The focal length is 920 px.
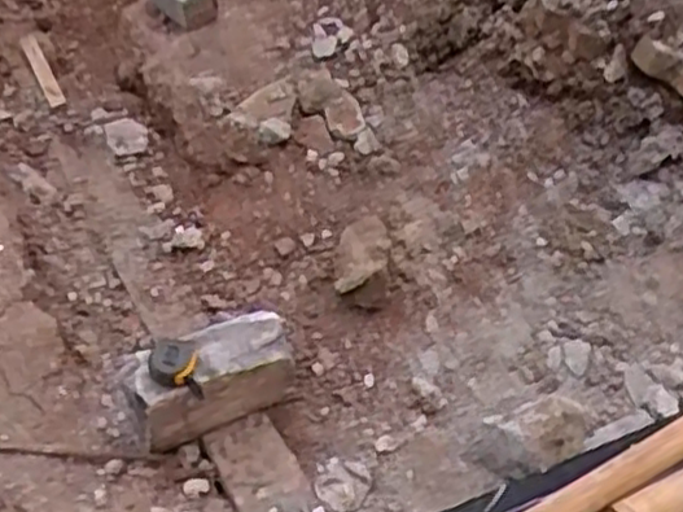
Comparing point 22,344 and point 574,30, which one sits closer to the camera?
point 22,344

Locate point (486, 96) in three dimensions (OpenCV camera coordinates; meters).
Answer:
(0.343, -0.377, 2.171)

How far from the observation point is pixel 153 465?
5.551ft

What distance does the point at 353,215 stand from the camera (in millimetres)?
2000

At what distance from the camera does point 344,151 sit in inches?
84.90

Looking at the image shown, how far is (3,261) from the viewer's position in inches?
73.99

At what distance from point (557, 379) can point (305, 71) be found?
1062 millimetres

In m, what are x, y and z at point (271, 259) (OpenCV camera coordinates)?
(-0.152, 0.008, 1.987)

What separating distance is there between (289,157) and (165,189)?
1.150 feet

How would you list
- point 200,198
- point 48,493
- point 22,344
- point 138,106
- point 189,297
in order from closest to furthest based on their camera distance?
1. point 48,493
2. point 22,344
3. point 189,297
4. point 200,198
5. point 138,106

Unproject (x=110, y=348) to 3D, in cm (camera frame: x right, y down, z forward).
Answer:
(-48.2, 19.2, 191.0)

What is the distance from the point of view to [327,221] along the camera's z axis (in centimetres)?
202.4

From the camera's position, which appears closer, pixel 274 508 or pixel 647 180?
pixel 274 508

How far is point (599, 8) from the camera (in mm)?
2069

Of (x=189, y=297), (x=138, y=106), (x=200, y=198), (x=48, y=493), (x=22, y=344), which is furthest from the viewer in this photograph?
(x=138, y=106)

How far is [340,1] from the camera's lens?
2697 millimetres

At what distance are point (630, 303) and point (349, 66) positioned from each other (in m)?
0.955

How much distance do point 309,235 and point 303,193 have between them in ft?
0.517

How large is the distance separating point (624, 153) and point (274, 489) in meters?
1.047

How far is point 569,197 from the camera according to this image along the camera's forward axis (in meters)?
2.027

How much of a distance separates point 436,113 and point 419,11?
0.327 metres

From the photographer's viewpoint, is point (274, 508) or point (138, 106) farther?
point (138, 106)

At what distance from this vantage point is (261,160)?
214.2 centimetres
